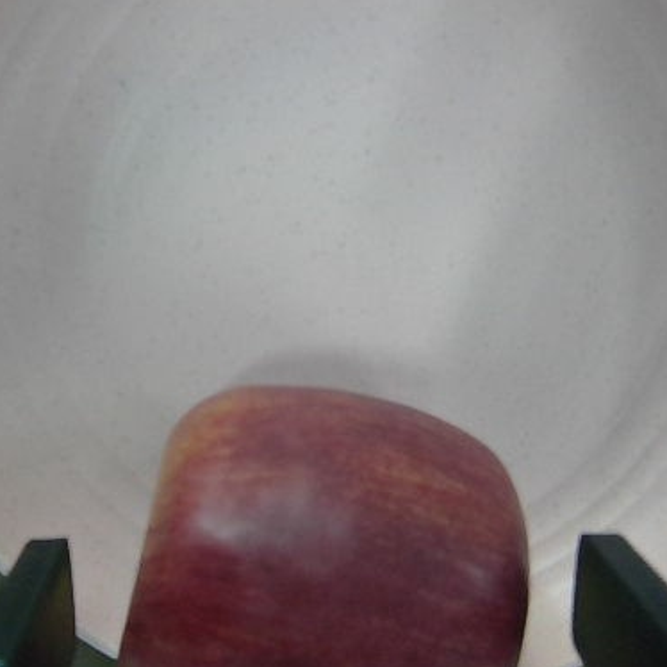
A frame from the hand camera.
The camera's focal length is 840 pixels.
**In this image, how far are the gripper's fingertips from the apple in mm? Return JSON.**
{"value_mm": 30}

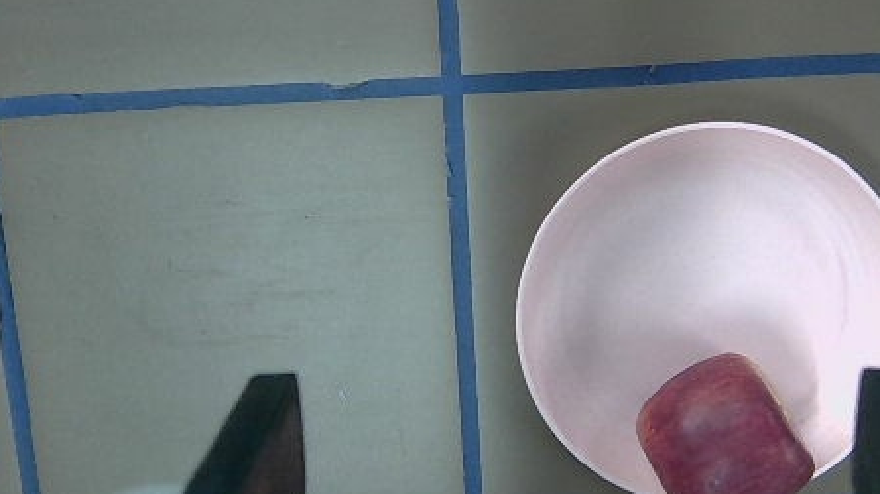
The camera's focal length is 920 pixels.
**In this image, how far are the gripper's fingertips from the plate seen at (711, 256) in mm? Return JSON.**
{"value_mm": 328}

